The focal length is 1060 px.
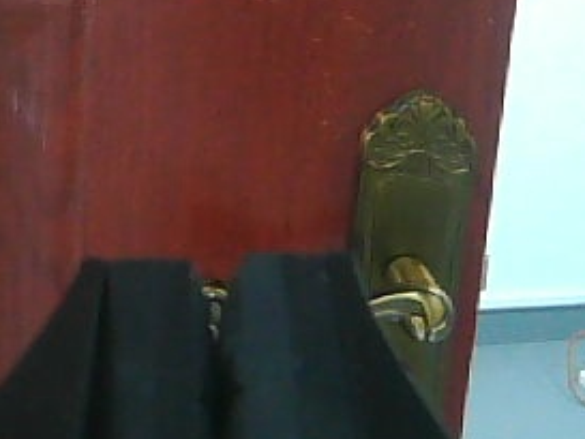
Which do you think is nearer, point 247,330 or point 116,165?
point 247,330

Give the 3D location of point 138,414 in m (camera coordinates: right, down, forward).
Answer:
(-0.013, 0.017, 0.094)

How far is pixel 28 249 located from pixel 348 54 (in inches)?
6.21

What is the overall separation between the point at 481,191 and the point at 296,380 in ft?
1.236

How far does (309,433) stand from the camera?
90 mm

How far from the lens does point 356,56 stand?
1.432 feet

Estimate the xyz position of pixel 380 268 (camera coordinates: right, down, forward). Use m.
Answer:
(0.036, 0.020, 0.456)

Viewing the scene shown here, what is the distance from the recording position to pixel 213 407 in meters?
0.095

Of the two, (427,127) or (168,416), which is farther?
(427,127)

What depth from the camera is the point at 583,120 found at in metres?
3.222

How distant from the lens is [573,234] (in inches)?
132.17

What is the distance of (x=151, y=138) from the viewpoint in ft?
1.429

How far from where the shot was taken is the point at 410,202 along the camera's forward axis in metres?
0.452

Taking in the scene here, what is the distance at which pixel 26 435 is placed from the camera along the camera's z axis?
8.5 cm

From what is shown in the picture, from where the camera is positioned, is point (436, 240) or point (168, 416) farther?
point (436, 240)

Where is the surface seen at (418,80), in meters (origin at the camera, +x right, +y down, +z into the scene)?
(0.053, -0.058, 0.444)

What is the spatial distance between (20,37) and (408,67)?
6.31 inches

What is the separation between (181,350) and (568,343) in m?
3.519

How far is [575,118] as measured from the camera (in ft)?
10.532

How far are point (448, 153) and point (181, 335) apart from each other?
1.174 feet
